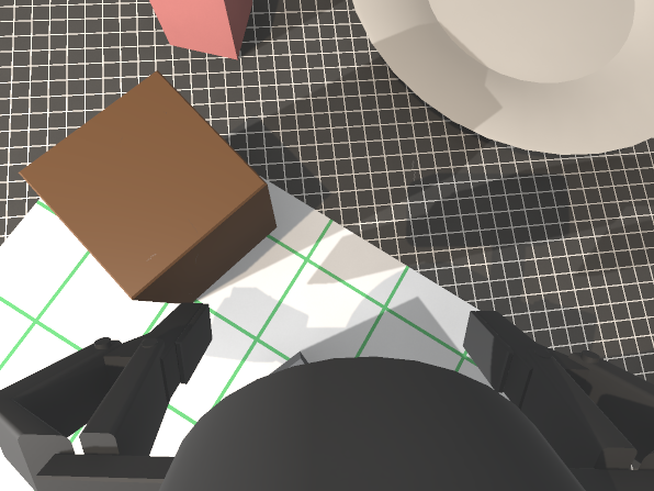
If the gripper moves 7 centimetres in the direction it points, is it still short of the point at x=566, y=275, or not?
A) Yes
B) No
B) No
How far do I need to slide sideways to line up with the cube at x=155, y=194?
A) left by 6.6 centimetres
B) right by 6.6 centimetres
A) left by 6.6 centimetres
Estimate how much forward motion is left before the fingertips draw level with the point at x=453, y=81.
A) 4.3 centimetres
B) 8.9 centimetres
B) 8.9 centimetres
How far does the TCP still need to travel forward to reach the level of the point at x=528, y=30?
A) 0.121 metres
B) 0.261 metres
A) 0.121 metres
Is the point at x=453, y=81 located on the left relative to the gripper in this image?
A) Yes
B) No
B) No
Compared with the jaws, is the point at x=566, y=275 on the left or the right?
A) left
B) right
B) right
